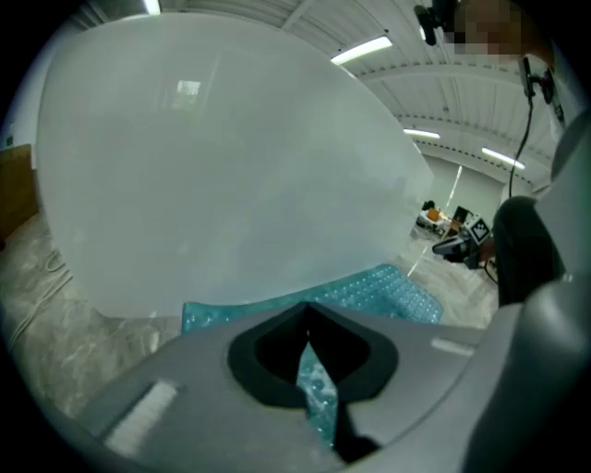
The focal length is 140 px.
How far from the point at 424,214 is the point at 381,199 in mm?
5572

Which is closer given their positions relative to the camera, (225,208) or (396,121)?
(225,208)

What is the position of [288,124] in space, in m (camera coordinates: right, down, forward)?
(-0.019, -0.169, 0.181)

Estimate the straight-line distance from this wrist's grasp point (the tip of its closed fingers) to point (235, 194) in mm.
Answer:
181

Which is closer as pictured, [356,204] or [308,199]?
[308,199]

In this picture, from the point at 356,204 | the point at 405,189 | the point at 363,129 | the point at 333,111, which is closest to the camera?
the point at 333,111

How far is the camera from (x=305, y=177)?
0.242 metres

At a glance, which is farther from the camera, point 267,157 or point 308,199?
point 308,199

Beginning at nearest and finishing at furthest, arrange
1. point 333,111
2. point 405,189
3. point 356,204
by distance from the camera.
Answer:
1. point 333,111
2. point 356,204
3. point 405,189

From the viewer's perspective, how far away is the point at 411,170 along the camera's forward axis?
420 mm

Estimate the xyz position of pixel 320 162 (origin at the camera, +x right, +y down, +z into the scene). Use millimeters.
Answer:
(37, -134, 241)

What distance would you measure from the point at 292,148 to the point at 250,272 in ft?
0.836

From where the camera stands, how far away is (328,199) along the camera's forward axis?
29.3 centimetres

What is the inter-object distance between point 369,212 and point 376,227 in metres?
0.102

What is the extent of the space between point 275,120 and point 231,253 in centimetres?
23.6

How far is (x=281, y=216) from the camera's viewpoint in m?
0.258

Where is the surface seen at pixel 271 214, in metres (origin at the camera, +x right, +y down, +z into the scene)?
(-0.054, -0.035, 0.246)

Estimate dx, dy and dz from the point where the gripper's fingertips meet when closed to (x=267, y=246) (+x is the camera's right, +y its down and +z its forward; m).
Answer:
(-0.076, -0.029, 0.166)

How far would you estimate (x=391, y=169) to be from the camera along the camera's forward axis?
1.159 ft

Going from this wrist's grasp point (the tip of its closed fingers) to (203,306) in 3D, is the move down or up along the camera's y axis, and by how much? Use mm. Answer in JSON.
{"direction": "down", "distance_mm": 118}

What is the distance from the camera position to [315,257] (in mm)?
369

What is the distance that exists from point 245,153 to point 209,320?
0.348 m

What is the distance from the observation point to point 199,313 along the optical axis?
0.256 metres

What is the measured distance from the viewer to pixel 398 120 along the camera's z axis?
3.060 metres

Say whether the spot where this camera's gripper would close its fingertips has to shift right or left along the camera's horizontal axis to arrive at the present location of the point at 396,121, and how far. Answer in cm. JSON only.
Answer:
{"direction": "right", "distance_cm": 25.6}

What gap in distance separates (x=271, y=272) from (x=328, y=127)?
0.322 metres

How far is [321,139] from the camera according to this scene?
21.9 cm
